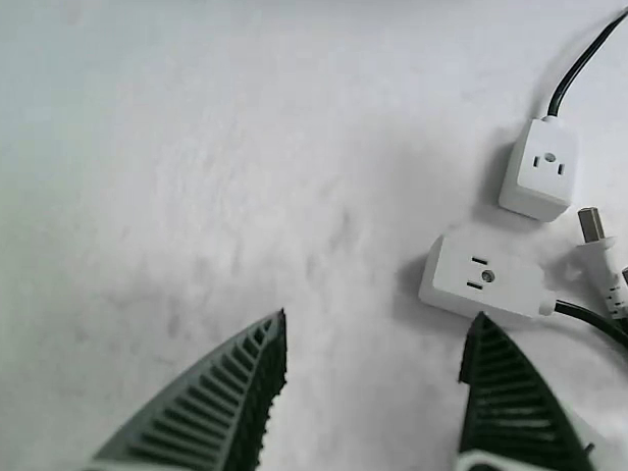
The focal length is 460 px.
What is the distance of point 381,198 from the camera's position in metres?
0.240

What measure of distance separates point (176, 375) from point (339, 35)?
21.8 cm

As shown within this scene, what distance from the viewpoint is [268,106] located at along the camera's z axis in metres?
0.263

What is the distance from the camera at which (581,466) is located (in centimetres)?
7.6

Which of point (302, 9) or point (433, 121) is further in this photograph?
point (302, 9)

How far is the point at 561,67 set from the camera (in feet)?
0.921

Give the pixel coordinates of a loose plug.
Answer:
(597, 243)

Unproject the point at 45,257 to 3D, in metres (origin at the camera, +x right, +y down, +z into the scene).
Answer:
(-0.129, 0.011, 0.221)

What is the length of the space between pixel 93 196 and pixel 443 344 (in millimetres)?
187

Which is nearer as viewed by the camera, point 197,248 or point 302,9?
point 197,248

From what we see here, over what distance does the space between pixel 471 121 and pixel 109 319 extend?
8.49 inches

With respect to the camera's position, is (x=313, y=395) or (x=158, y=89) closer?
(x=313, y=395)

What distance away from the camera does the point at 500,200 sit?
9.29 inches

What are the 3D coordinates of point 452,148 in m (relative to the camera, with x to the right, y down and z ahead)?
(0.076, -0.048, 0.254)

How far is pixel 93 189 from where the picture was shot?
23.8cm

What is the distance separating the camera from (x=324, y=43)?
11.17 inches

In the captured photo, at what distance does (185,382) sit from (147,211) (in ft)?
0.507

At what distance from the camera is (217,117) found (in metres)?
0.258
